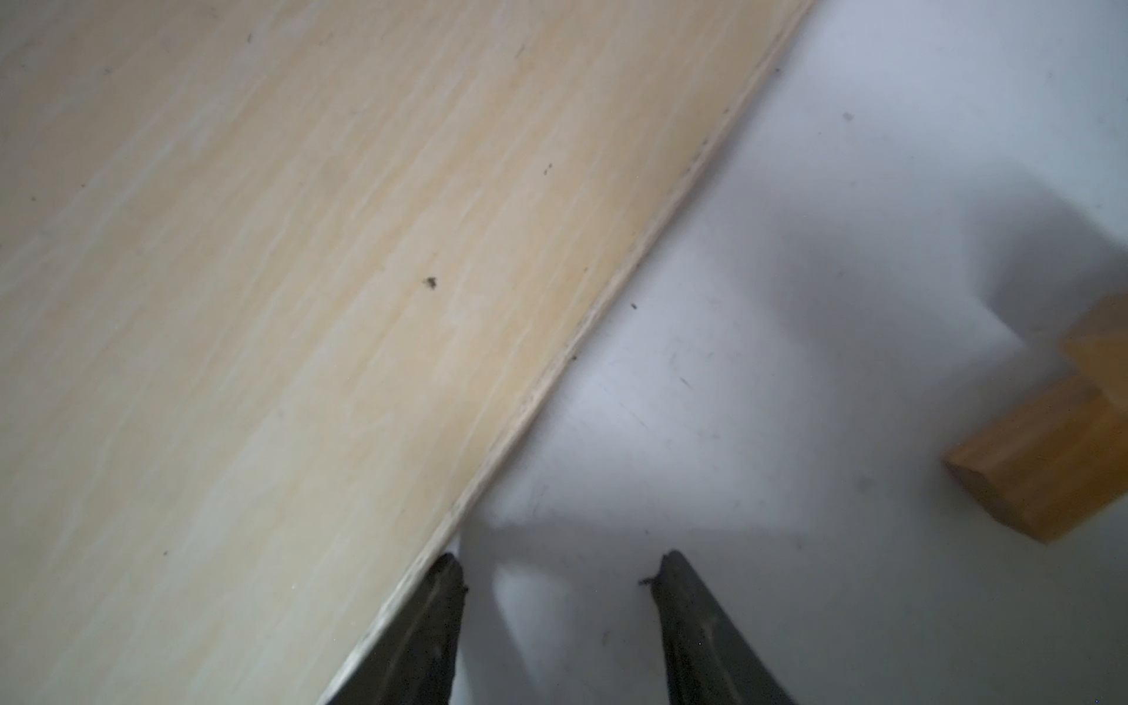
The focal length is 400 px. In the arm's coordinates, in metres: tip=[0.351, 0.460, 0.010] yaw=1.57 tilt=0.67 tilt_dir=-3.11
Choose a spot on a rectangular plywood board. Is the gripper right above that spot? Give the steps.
Rectangular plywood board: at (335, 209)
Going straight down, the gripper lands at: (563, 574)
Offset right in the image ≈ -0.057 m
Offset up in the image ≈ 0.081 m
Image right, in the arm's axes = (cos(yaw), sin(yaw)) = (cos(1.57), sin(1.57)) = (0.001, 1.000)
Image up, in the arm's axes = (-sin(yaw), cos(yaw)) = (-1.000, 0.001)
Move = offset right × image right + offset up × image up = -0.057 × (0.001, 1.000) + 0.081 × (-1.000, 0.001) = (-0.081, -0.057) m
New position = tip + move = (0.351, 0.460) + (-0.081, -0.057) = (0.270, 0.403) m
Distance to move = √((-0.081)² + (-0.057)²) = 0.099 m
Lined up (within 0.02 m)? 0.099 ≥ 0.02, so no
